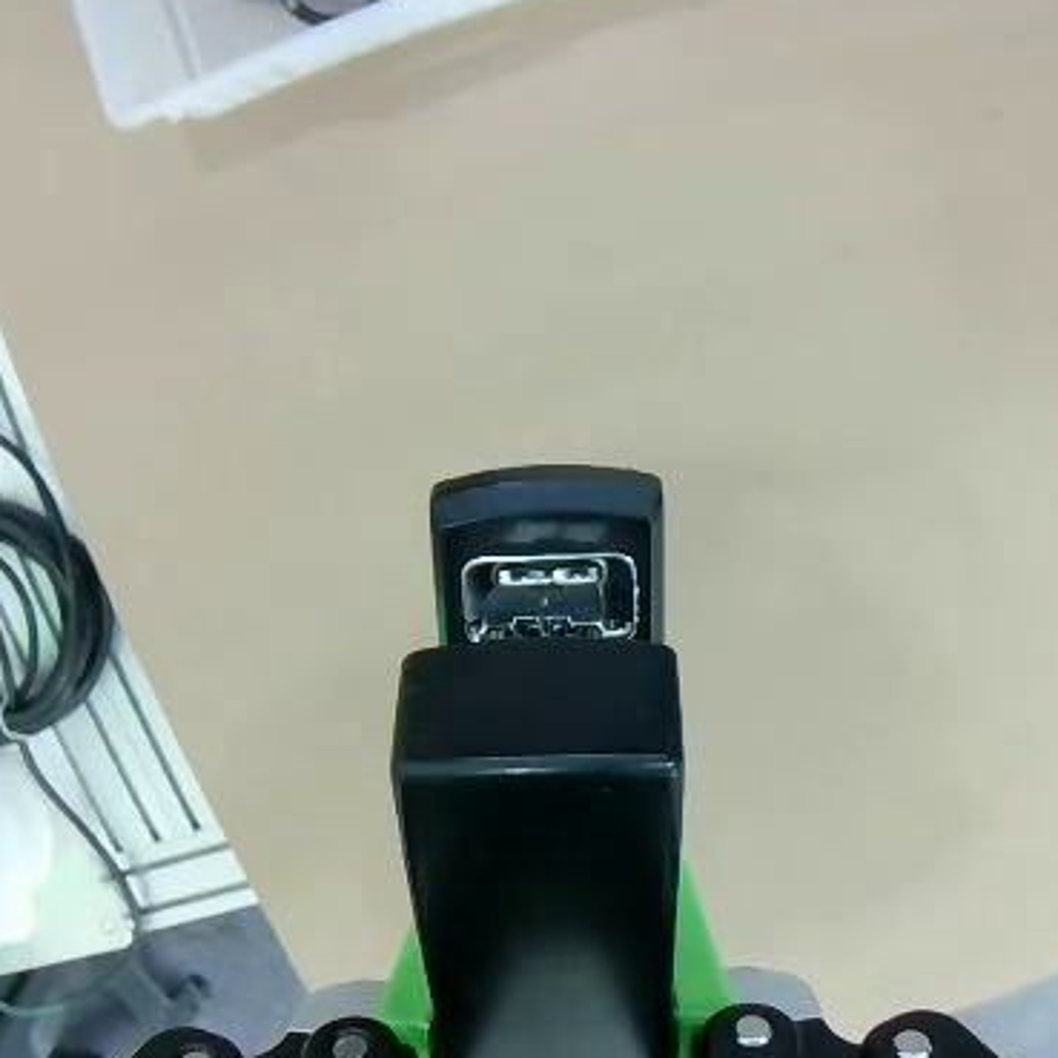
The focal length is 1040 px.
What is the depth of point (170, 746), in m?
0.609
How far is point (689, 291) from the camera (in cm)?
38.4
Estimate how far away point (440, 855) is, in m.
0.096
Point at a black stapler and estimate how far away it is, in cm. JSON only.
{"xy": [549, 867], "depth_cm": 9.6}
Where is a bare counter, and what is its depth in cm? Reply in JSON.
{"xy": [921, 494], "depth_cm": 40.7}
